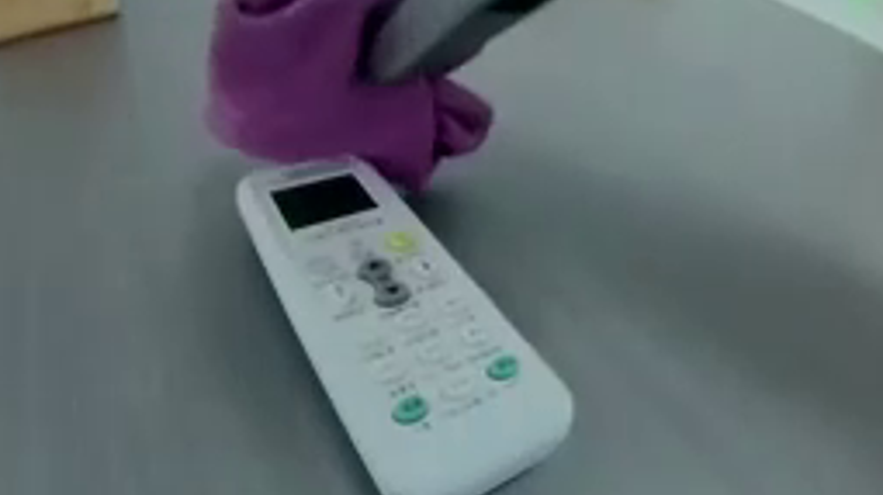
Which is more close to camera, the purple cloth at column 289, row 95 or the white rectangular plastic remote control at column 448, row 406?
white rectangular plastic remote control

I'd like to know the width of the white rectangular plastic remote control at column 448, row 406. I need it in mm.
45

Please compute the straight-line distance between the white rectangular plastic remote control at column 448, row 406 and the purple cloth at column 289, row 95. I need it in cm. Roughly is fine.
10

